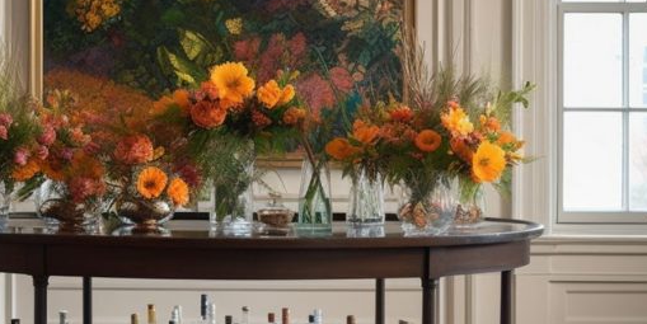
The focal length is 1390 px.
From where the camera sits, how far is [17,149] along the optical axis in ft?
12.6

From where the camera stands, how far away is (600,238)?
639 centimetres

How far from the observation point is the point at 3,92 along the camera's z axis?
13.2 feet

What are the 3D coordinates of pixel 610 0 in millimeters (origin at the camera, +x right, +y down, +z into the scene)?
(1328, -746, 6596)

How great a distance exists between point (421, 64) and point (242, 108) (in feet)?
4.52

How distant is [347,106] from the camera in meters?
6.24

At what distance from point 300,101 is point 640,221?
2.99m

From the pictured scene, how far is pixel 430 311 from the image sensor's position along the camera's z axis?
3624mm

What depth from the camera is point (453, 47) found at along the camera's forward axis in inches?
249

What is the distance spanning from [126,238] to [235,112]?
1.75 ft

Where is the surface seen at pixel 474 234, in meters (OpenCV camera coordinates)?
(0.40, 0.19, 3.72)

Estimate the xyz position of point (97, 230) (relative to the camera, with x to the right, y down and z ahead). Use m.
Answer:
(-0.62, 0.19, 3.74)

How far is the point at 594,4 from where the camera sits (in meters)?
6.55

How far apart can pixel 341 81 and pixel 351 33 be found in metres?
0.23

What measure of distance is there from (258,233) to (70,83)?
275 cm

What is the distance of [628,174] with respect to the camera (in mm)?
6594

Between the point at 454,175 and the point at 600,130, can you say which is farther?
the point at 600,130

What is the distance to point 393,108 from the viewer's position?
3.93 m

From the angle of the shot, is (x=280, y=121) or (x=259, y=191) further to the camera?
(x=259, y=191)

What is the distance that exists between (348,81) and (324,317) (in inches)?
42.4
